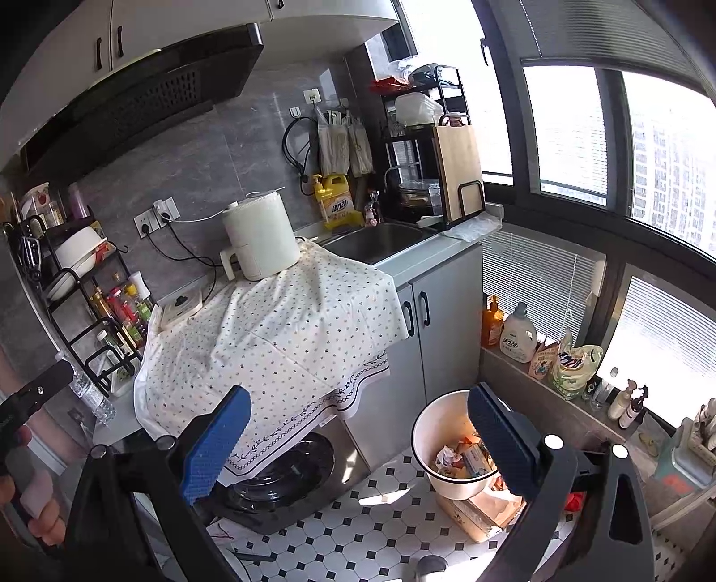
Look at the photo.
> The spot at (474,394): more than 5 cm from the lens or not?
Yes
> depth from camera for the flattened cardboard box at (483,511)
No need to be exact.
54 cm
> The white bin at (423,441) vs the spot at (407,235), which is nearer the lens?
The white bin at (423,441)
